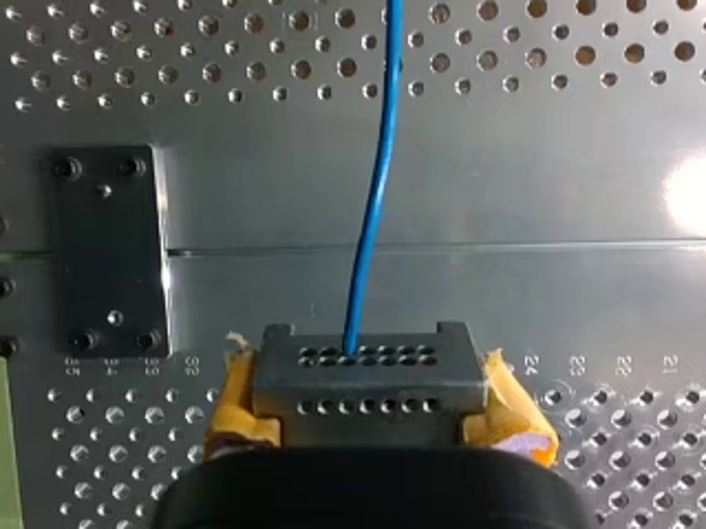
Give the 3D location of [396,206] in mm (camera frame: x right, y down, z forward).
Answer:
(19, -26, 298)

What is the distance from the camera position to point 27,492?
33.8 centimetres

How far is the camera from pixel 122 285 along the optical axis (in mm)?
313

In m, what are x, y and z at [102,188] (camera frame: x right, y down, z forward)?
(-0.114, -0.035, 0.306)

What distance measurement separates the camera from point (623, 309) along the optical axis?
0.295 meters

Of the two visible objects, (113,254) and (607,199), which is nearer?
(607,199)

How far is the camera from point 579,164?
28.8cm

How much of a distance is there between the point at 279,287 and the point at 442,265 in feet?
0.250

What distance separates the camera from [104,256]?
312 millimetres

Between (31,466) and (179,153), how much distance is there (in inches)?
6.95

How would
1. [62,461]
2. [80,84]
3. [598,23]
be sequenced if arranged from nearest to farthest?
[598,23], [80,84], [62,461]

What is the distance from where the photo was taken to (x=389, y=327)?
307 millimetres

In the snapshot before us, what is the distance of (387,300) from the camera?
0.305 m

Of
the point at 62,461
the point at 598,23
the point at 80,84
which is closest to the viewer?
the point at 598,23

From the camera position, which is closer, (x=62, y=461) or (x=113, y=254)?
(x=113, y=254)

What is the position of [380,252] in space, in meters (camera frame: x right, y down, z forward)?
(0.013, -0.006, 0.302)

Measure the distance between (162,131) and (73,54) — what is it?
0.052 metres

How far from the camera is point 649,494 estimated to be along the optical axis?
1.001 ft

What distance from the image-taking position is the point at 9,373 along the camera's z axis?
329 millimetres

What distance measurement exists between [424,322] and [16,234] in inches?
7.79

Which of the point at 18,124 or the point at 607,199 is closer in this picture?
the point at 607,199

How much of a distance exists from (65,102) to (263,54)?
95mm

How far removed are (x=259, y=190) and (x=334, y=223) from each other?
37 millimetres
